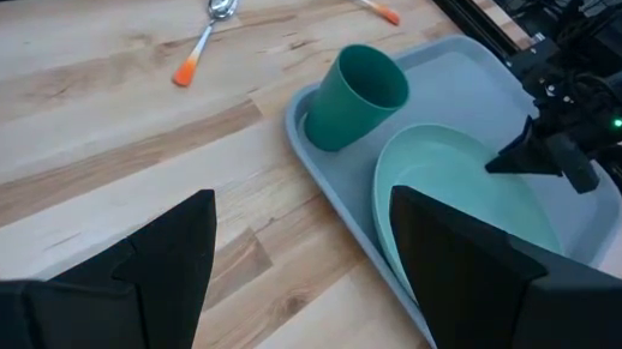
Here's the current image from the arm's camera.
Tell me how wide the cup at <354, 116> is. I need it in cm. About 6.6 cm.
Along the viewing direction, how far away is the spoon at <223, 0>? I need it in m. About 0.483 m.
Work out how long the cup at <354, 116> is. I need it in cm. About 11.7 cm.
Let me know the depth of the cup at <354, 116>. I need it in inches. About 14.0 in.
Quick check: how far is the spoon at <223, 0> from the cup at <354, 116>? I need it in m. About 0.239 m.
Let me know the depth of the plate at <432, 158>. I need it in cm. About 46.7 cm.
